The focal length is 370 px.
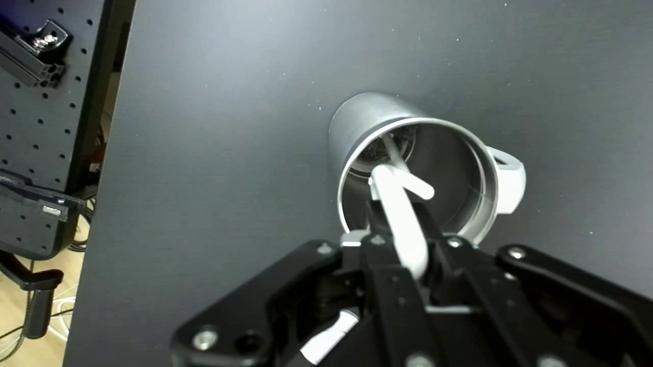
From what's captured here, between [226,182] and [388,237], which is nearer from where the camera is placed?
[388,237]

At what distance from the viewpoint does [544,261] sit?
0.384 feet

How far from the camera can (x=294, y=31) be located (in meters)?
0.390

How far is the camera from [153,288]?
47.4 centimetres

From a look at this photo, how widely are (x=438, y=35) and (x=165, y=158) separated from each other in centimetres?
32.7

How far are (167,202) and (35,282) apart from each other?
196 mm

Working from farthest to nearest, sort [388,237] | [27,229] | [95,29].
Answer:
1. [27,229]
2. [95,29]
3. [388,237]

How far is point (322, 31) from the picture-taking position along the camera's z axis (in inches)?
15.33

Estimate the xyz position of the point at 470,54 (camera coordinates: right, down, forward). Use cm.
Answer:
(14.9, -13.8, 39.4)

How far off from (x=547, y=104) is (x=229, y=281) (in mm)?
423

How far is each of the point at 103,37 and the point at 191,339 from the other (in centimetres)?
42.1

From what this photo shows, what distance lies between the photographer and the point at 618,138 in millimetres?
418

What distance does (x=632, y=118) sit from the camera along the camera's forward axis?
1.349 feet

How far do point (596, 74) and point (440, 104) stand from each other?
0.166 m

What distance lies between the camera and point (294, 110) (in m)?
0.411

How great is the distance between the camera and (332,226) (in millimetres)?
449

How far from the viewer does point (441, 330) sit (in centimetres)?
8.9

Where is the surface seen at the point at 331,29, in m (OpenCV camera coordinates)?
(0.003, -0.162, 0.389)

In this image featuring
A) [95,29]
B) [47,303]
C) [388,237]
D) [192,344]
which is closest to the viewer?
[192,344]

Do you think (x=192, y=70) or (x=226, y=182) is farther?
(x=226, y=182)

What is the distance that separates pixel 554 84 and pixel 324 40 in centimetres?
25.1

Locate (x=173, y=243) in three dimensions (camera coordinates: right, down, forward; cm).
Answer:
(-18.8, 7.1, 45.7)
